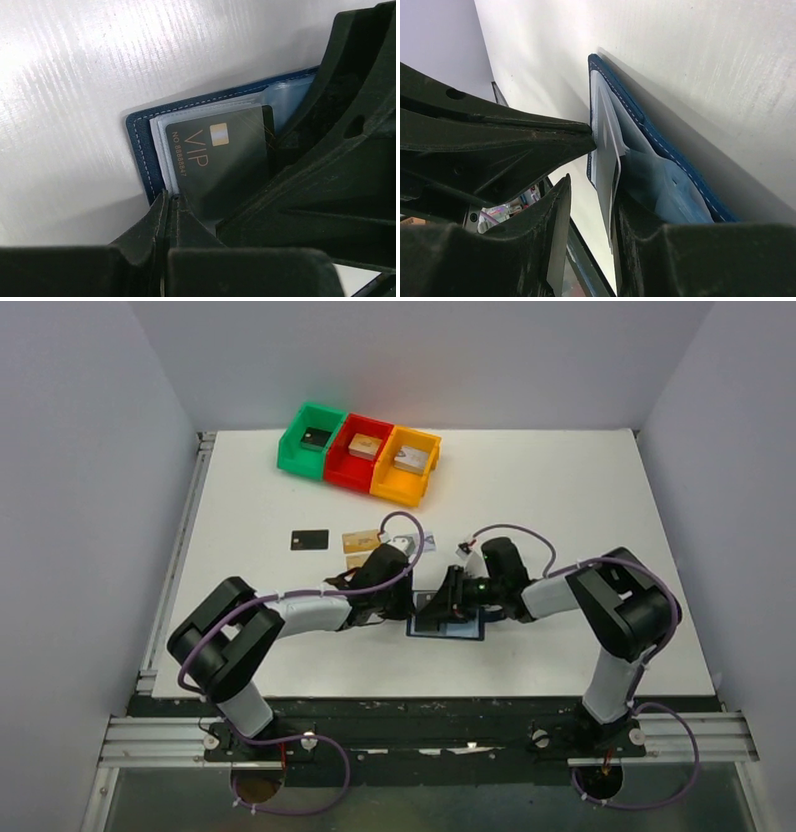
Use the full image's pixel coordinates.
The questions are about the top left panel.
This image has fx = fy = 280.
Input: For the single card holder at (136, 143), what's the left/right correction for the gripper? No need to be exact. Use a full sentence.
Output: The left/right gap between the gripper fingers and the single card holder at (136, 143) measures 2 cm to the left.
